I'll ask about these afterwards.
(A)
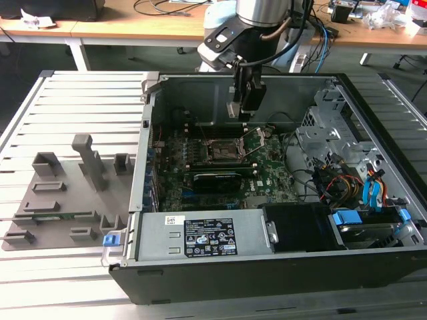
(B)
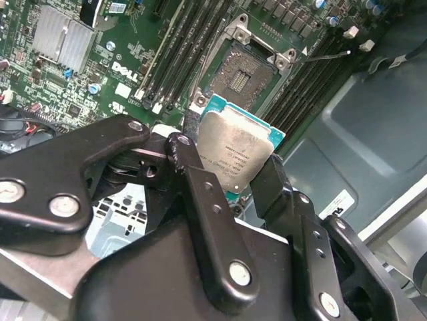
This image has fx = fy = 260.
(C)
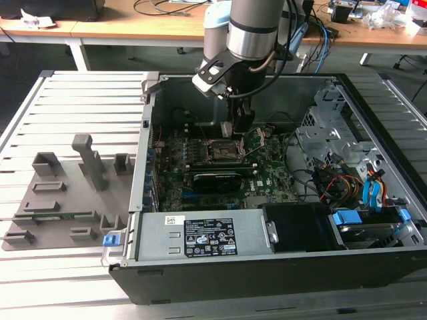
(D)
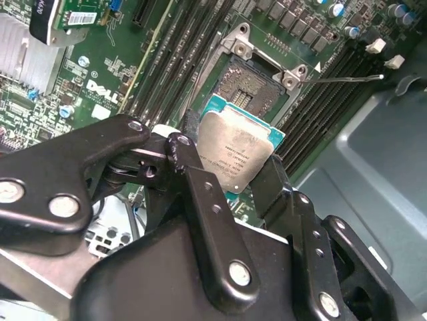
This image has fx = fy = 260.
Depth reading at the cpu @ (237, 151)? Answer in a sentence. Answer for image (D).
It's roughly 144 millimeters from the lens.
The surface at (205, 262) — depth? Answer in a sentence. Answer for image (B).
It's 63 millimeters away.
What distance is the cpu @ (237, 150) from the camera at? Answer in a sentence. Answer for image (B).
I'd estimate 142 millimeters.
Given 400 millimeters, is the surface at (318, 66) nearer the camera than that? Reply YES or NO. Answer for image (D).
YES
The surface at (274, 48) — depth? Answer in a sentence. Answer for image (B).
I'd say 251 millimeters.
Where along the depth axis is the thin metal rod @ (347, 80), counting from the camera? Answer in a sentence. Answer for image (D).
The thin metal rod @ (347, 80) sits about 164 millimeters away.
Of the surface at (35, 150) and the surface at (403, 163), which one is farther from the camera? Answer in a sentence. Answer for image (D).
I think the surface at (403, 163).
